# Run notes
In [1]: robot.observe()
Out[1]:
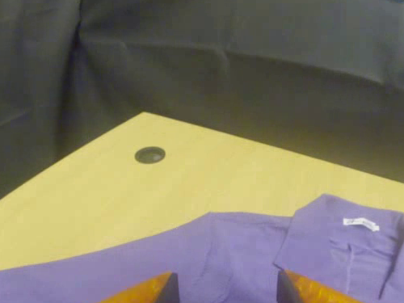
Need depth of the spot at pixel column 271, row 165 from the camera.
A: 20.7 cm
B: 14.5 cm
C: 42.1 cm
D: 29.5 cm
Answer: C
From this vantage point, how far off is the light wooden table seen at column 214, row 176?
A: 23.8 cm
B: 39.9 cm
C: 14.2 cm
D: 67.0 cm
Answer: B
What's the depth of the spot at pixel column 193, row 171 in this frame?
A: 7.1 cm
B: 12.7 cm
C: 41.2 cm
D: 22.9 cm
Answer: C
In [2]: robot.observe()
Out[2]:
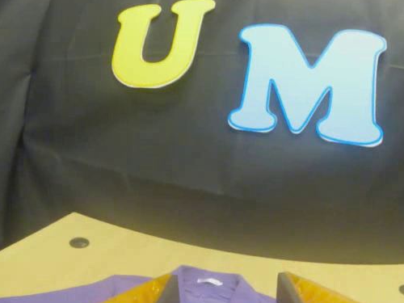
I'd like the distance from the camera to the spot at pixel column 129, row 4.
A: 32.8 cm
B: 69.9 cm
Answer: B
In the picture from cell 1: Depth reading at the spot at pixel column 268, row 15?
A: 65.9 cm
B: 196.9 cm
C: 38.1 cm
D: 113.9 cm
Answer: C
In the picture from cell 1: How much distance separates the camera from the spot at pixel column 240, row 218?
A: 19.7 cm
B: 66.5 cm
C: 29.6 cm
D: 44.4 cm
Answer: C
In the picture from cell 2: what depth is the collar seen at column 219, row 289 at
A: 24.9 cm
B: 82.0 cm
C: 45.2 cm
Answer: C
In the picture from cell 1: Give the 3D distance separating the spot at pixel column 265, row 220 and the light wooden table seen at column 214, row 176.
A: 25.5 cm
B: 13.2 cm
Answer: B
